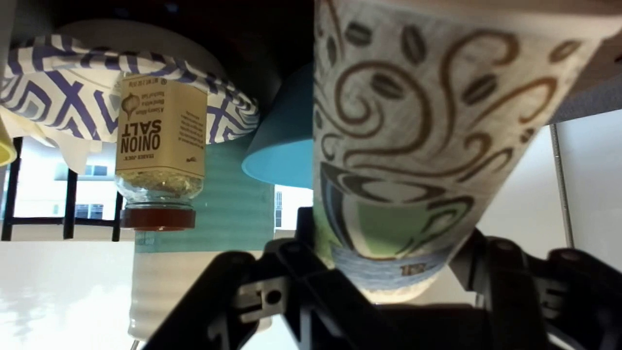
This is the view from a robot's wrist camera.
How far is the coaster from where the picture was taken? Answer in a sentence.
I don't see the coaster anywhere in the frame.

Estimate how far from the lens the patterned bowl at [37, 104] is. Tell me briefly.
Roughly 0.222 metres from the viewpoint.

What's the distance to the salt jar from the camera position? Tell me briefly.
Somewhere near 0.211 metres.

